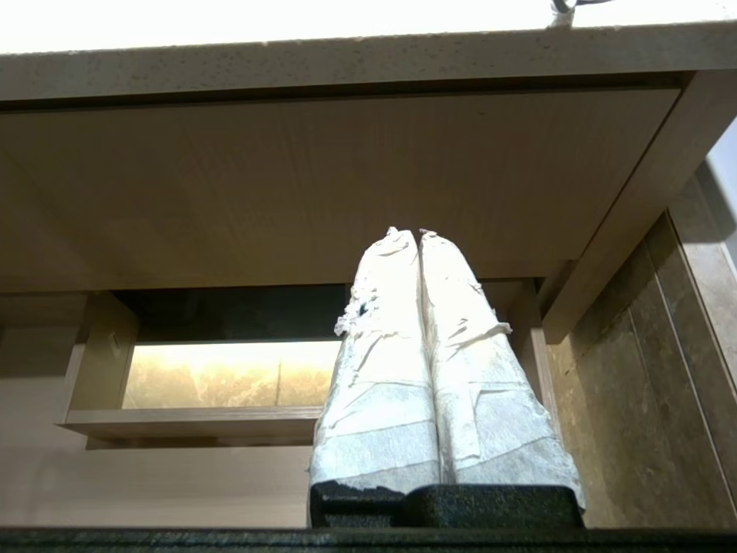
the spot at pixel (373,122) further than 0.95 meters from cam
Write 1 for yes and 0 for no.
0
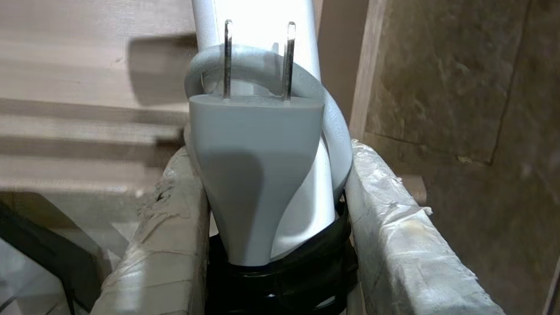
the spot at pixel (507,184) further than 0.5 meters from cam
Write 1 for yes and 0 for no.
0
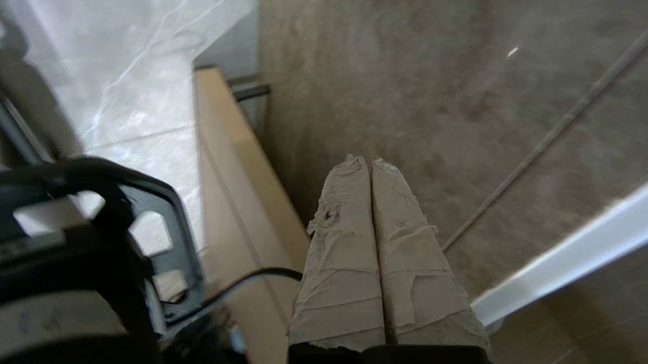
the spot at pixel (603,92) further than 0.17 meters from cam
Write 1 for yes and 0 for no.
1
